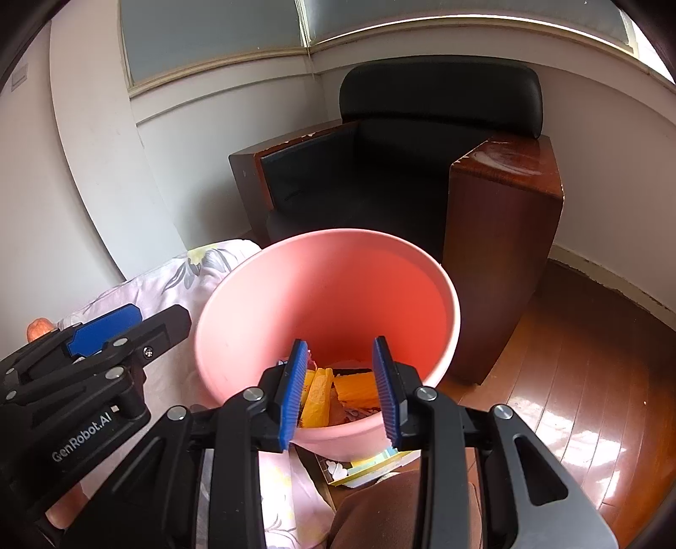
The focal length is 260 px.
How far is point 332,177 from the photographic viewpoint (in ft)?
2.97

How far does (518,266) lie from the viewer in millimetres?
340

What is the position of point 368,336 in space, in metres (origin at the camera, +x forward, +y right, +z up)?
(0.360, 0.041, -0.082)

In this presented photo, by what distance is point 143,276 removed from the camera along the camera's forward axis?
1.083 feet

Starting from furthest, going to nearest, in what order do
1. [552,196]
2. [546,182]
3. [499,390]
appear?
[499,390], [546,182], [552,196]

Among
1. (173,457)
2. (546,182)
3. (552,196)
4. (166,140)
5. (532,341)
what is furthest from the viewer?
(166,140)

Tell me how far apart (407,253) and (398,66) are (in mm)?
916

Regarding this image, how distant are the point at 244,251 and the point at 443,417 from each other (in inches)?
14.95

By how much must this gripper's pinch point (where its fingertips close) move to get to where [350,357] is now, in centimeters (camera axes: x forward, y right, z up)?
(27.2, 1.7, -8.9)

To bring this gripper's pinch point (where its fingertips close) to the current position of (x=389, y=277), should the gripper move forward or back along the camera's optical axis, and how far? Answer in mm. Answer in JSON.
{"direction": "forward", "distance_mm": 154}

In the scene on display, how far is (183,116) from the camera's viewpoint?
0.81 metres

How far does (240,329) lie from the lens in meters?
0.26

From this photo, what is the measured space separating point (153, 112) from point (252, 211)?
651 mm

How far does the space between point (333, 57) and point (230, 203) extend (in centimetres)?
93.7

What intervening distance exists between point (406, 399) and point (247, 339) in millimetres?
230

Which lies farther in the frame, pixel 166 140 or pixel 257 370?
pixel 166 140

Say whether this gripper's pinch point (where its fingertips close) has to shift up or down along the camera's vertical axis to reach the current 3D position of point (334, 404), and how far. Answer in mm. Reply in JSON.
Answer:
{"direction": "down", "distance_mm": 109}

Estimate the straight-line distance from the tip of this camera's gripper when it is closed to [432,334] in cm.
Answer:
12.3

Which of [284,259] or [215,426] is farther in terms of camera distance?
[284,259]

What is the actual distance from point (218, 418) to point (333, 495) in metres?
0.56

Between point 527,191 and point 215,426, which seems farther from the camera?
point 527,191

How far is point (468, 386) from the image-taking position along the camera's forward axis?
594 millimetres

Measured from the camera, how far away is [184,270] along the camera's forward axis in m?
0.34

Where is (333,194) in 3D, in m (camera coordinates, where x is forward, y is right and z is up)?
(0.782, -0.015, 0.260)

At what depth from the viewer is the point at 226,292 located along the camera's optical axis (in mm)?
247

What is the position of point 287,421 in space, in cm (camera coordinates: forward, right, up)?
(7.0, -1.6, -4.4)

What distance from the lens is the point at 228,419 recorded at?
6.1 centimetres
